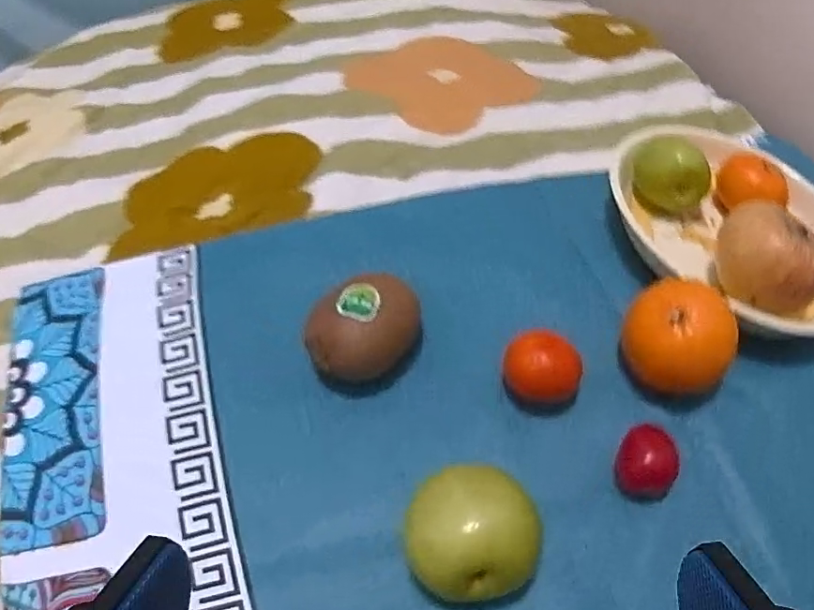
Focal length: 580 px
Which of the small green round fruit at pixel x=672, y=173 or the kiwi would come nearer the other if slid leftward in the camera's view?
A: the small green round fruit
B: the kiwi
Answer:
A
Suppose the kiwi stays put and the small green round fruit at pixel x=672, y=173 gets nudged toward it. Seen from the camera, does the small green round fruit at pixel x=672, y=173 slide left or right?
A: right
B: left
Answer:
B
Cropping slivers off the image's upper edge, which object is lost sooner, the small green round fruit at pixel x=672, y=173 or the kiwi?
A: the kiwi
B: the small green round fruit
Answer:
B
